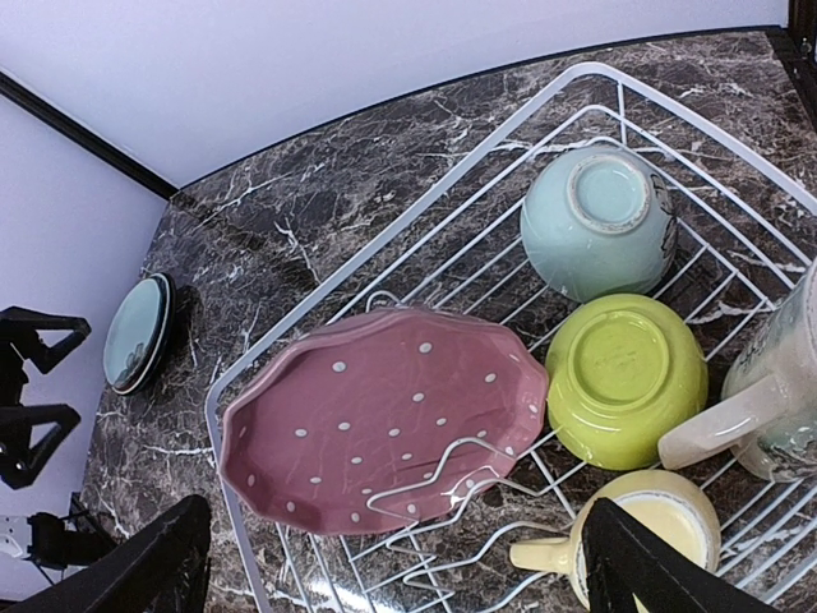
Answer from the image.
[request] If the gripper pushed the yellow mug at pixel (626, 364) sideways away from itself, which way would the yellow mug slide, left or right, from the camera's view?
[reply] right
[request] From the camera's view, which way would the yellow mug have to be slid to move it away from the gripper, left or right?
[reply] right
[request] If this photo were mirrored left to right, would the part of the rack at pixel (724, 287) end up on the left half?
[reply] yes
